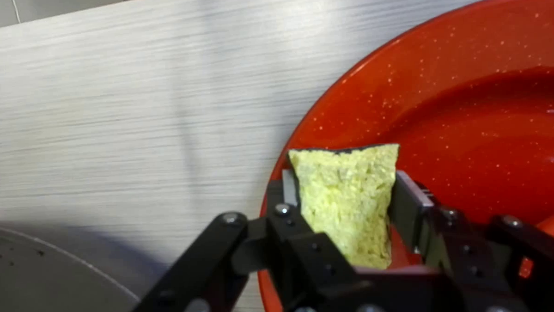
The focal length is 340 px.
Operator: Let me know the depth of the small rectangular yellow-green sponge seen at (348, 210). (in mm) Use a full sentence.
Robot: Relative to the camera, the small rectangular yellow-green sponge seen at (348, 210) sits at a depth of 153 millimeters.
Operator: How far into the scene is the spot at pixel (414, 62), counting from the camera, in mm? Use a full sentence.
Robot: Measured from the camera, the spot at pixel (414, 62) is 147 millimeters away.
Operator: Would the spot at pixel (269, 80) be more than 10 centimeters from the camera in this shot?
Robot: yes
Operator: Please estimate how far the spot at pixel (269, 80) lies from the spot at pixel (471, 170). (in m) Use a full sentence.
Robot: The distance from the spot at pixel (269, 80) to the spot at pixel (471, 170) is 0.114 meters.
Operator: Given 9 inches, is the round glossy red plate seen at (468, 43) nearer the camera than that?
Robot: yes
